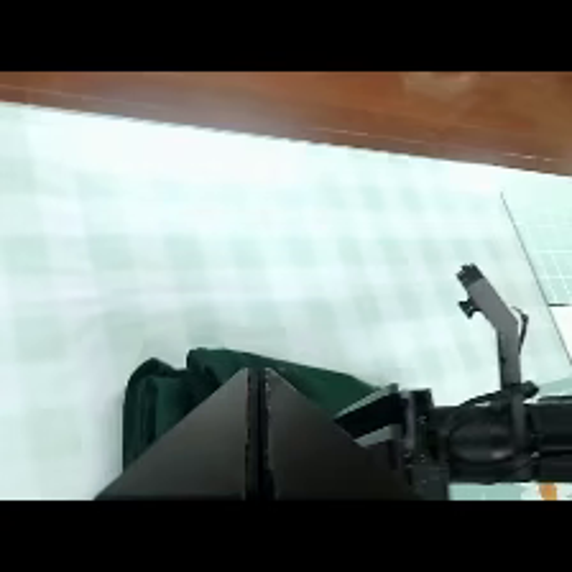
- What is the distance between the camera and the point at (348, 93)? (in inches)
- 28.1 inches
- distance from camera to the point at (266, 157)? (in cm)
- 71.8 centimeters
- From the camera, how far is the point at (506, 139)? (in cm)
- 93.9 centimeters
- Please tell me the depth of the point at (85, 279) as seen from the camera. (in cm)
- 53.5 centimeters
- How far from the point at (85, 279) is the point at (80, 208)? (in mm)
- 71 millimeters
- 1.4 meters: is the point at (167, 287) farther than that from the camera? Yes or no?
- no
